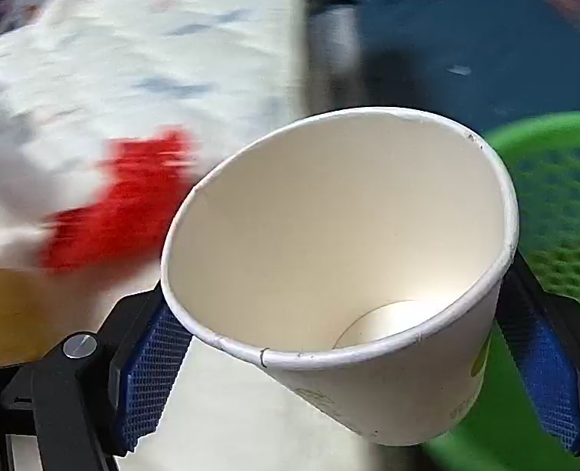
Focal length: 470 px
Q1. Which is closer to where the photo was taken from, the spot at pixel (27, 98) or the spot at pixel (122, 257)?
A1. the spot at pixel (122, 257)

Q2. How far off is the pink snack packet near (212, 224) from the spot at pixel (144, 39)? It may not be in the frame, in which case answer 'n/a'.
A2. n/a

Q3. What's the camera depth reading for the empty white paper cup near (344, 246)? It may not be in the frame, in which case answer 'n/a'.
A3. about 131 mm

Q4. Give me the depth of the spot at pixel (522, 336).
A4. about 87 mm

